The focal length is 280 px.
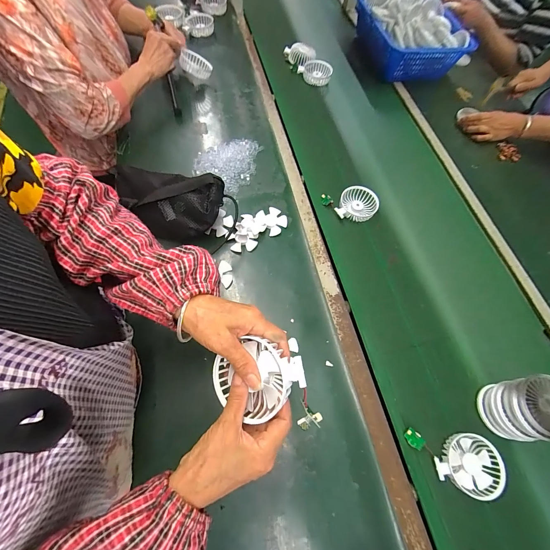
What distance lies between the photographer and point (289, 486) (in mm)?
442

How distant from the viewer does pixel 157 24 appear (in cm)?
74.1

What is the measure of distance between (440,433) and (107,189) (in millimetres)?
628

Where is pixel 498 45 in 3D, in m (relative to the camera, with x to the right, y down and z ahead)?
(0.690, -0.709, 0.859)

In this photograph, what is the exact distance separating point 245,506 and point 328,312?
344 millimetres

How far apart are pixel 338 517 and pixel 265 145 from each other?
776mm

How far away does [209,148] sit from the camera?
0.706 m

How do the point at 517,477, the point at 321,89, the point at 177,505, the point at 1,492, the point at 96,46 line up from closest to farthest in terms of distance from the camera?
the point at 1,492
the point at 177,505
the point at 517,477
the point at 96,46
the point at 321,89

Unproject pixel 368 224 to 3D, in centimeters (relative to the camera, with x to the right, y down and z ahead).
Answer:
(21.5, -11.7, 64.0)

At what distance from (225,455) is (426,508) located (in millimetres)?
410

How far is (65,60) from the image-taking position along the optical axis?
567 millimetres

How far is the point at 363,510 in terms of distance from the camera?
0.430 metres

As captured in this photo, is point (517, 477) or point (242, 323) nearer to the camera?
point (242, 323)

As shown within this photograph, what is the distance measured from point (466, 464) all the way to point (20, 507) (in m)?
0.573

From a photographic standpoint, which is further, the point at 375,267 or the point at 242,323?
the point at 375,267

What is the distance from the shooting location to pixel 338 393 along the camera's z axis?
50.0 centimetres

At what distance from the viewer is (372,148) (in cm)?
73.3

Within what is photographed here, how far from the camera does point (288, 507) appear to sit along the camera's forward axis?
432mm

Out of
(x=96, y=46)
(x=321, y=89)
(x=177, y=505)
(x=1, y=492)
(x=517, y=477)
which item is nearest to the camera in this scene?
(x=1, y=492)

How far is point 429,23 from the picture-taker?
2.379ft

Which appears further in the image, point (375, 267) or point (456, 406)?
point (375, 267)

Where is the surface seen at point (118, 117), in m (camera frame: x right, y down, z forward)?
(-0.368, -0.372, 0.654)

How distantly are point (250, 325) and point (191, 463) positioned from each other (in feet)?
0.435
